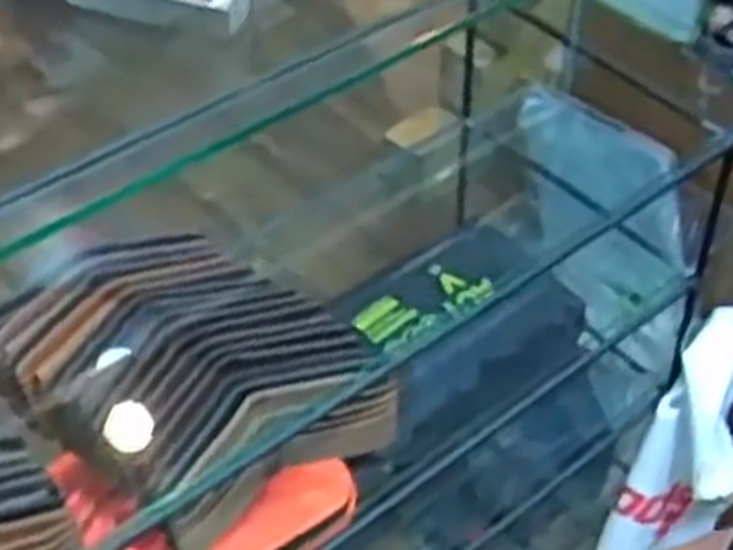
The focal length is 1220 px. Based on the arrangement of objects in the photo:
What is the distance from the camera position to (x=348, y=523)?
3.823 ft

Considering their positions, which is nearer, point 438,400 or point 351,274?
point 438,400

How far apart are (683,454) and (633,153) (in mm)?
353

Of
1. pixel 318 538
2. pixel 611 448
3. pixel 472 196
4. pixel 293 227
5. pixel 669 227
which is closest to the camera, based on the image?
pixel 318 538

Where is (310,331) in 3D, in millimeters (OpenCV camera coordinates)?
(-46, 46, 1009)

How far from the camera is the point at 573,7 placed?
130.9 cm

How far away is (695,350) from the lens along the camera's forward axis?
51.89 inches

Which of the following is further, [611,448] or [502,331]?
[611,448]

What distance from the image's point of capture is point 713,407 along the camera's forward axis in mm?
1332

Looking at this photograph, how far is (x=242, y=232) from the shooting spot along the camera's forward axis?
1871 millimetres

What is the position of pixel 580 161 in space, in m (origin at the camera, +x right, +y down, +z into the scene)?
(0.255, -0.136, 1.454)

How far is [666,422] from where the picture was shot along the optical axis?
129.5cm

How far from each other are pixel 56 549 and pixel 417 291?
502 millimetres

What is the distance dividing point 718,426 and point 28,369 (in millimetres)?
751

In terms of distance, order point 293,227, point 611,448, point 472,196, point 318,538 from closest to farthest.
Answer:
1. point 318,538
2. point 611,448
3. point 472,196
4. point 293,227

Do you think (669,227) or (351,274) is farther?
(351,274)

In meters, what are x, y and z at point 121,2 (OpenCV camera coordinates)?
(-0.133, -0.148, 0.680)

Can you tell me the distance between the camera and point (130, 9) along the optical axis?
2.243ft

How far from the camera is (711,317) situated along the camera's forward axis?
1328 mm

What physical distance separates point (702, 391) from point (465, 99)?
450 millimetres

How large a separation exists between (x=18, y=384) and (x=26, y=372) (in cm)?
1.2

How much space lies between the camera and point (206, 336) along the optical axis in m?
1.023

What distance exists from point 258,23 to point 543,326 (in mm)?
617
